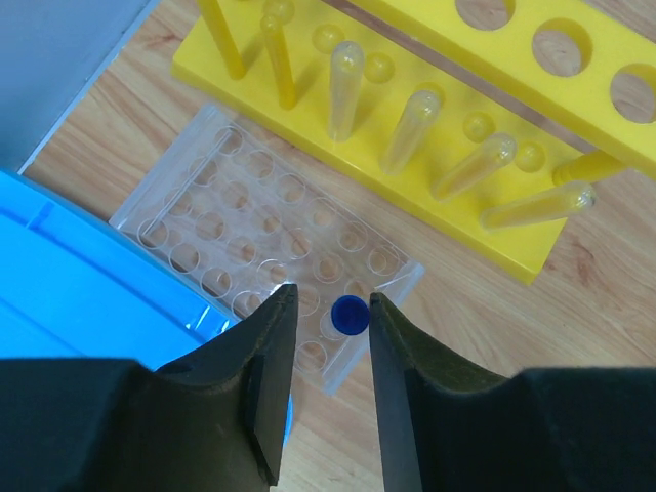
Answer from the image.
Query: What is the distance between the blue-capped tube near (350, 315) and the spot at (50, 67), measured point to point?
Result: Looks like 24.9 cm.
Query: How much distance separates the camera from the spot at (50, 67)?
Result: It's about 24.5 cm away.
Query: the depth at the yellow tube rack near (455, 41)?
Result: Maybe 13.9 cm.
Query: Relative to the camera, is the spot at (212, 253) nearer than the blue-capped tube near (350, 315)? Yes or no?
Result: no
